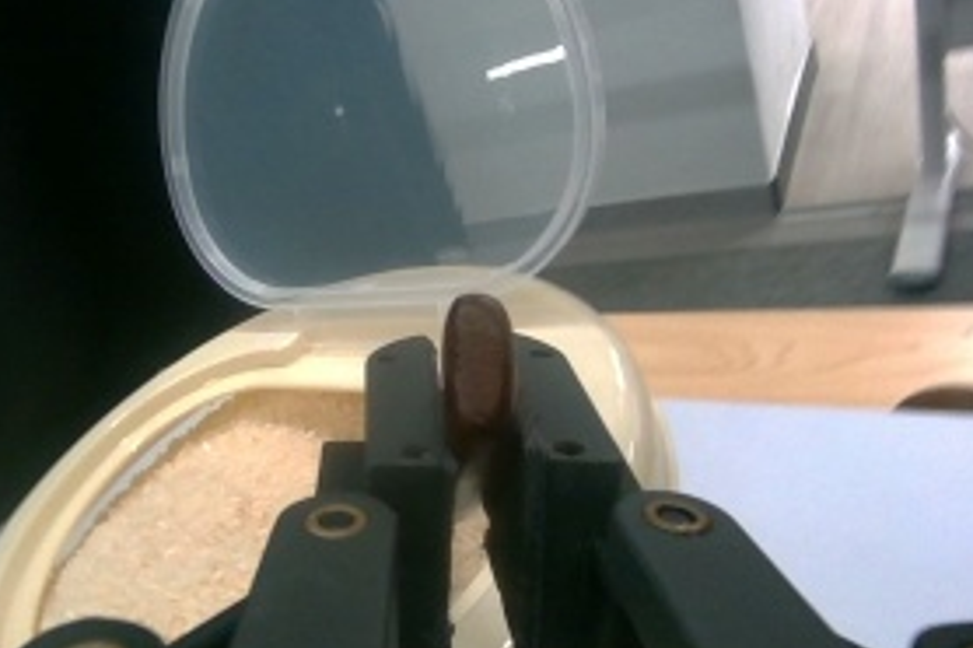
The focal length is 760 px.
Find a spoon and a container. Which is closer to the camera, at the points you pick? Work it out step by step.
Spoon: at (477, 362), depth ≈ 9.0 cm
Container: at (89, 502), depth ≈ 23.9 cm
Comparison: 9.0 < 23.9
Closer: spoon
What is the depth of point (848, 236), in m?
1.613
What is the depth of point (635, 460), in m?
0.163
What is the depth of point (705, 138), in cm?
178.2
